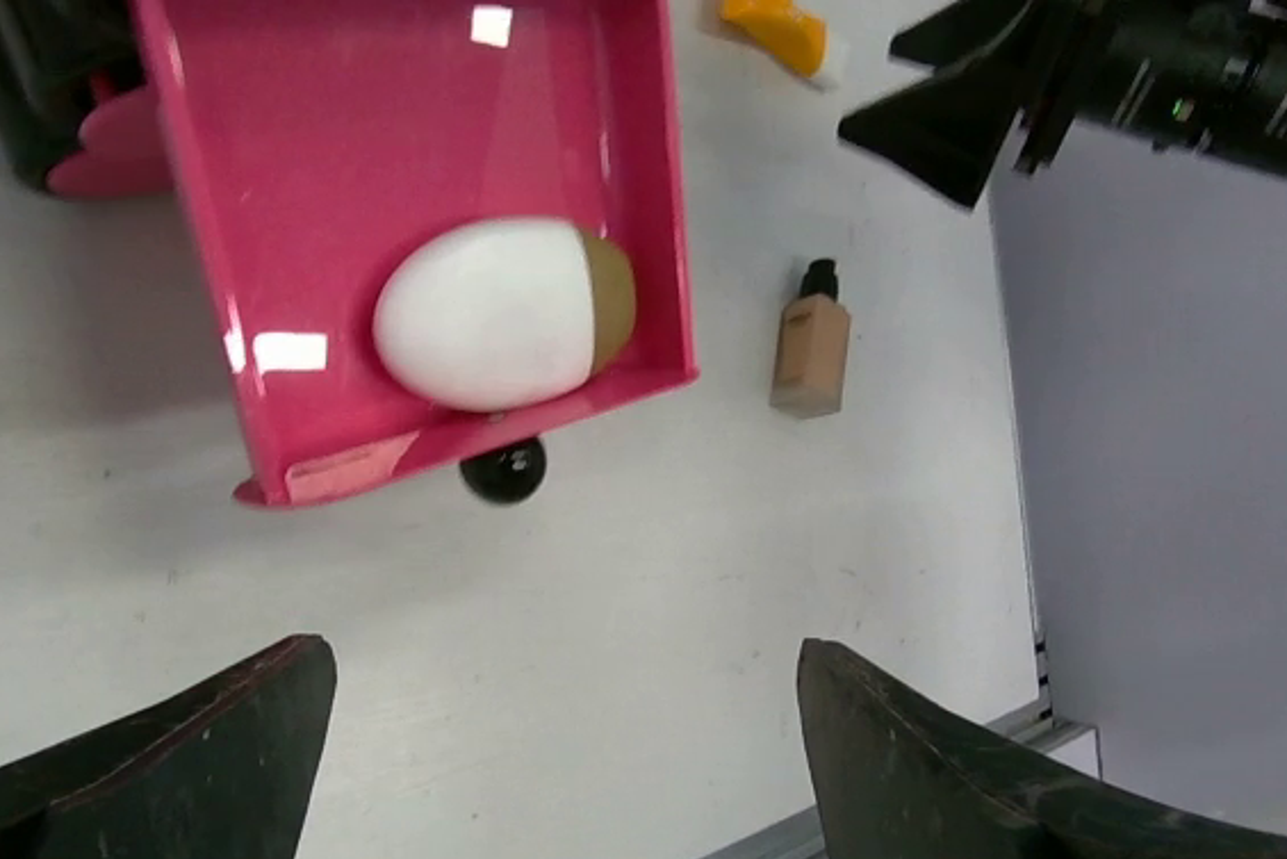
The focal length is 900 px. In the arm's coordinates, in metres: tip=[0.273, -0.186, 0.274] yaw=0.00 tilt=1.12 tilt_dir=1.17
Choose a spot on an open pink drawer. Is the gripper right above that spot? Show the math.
Open pink drawer: pixel (645, 206)
Going straight down, the gripper lands at: (174, 646)
Offset right in the image ≈ 0.118 m
Offset up in the image ≈ 0.159 m
Image right, in the arm's axes = (cos(yaw), sin(yaw)) = (cos(0.00), sin(0.00)) = (1.000, 0.000)
Image up, in the arm's axes = (-sin(yaw), cos(yaw)) = (0.000, 1.000)
Move = offset right * image right + offset up * image up = 0.118 * (1.000, 0.000) + 0.159 * (0.000, 1.000) = (0.118, 0.159) m
Target = tip + move = (0.273, -0.186) + (0.118, 0.159) = (0.391, -0.027) m
Distance to move = sqrt(0.118^2 + 0.159^2) = 0.198 m
Lined up (within 0.02 m)? 0.198 >= 0.02, so no
